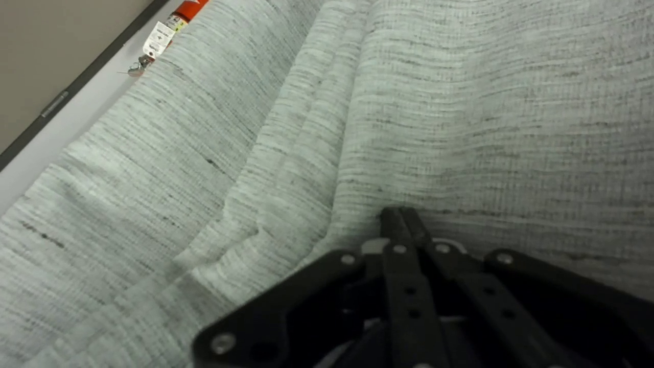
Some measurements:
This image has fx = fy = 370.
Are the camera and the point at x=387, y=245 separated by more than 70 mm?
yes

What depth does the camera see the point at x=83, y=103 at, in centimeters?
approximately 152.2 cm

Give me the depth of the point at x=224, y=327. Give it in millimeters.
approximately 91 mm

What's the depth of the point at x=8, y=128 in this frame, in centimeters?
approximately 136.1 cm

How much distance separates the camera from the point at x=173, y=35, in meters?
approximately 1.492 m

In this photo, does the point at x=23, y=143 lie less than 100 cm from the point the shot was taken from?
no

